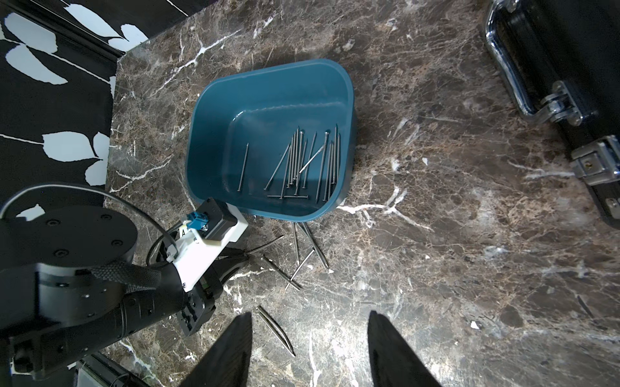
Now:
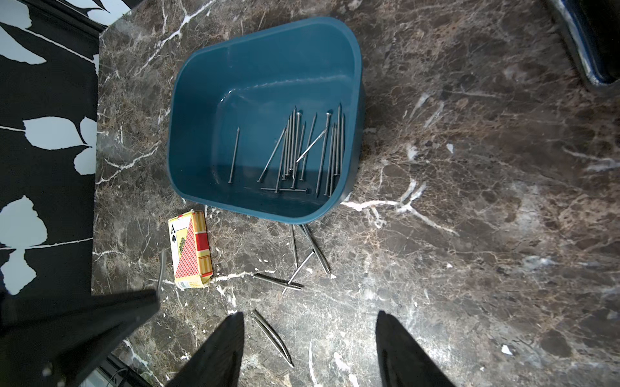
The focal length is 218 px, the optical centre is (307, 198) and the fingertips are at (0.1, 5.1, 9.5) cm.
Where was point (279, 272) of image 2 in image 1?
[282, 270]
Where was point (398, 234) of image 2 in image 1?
[385, 232]
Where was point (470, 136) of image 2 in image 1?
[440, 152]
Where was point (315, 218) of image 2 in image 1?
[315, 217]
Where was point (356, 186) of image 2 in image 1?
[350, 193]
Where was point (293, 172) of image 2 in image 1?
[297, 181]
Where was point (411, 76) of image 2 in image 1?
[393, 104]
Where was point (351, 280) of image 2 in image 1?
[346, 273]
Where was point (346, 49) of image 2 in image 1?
[341, 83]
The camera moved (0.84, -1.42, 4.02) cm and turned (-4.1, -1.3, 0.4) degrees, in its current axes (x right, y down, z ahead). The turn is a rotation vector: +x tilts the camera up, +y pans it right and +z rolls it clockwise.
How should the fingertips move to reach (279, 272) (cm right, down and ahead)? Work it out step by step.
Same point in image 1: (282, 270)
Lens distortion: small
With the camera's turn undone = (282, 270) rotated by (4.1, 1.3, -0.4) degrees = (288, 253)
Shift in y = 253 - 272 = -19 px
Pixels from centre = 253 - 198 = 55 px
Depth = (focal length * move down - pixels from centre * move ahead) / shift = (218 * (-1.42) - 55 * 4.02) / (-19) = (-309.56 - 221.1) / (-19) = -530.66 / (-19) = 27.9 cm
Right of the camera ~ -3.6 cm
Down from the camera ~ 8.8 cm
From the fingertips = (right, down, depth) - fingertips = (-3.6, 8.8, 27.9) - (0.1, 5.1, 9.5) = (-3.7, 3.7, 18.4) cm
Would the fingertips close on that exact spot? no
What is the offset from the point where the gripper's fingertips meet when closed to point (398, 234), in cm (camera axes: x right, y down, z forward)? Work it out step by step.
Same point in image 1: (385, 232)
Lens distortion: small
With the camera's turn undone = (385, 232) rotated by (4.1, 1.3, -0.4) degrees = (390, 216)
Shift in y = 216 - 234 = -18 px
Pixels from centre = 216 - 198 = 18 px
Depth = (focal length * move down - pixels from centre * move ahead) / shift = (218 * (-1.42) - 18 * 4.02) / (-18) = (-309.56 - 72.36) / (-18) = -381.92 / (-18) = 21.2 cm
Right of the camera ~ 8.9 cm
Down from the camera ~ 3.2 cm
From the fingertips = (right, down, depth) - fingertips = (8.9, 3.2, 21.2) - (0.1, 5.1, 9.5) = (8.8, -1.9, 11.7) cm
Would the fingertips close on that exact spot? no
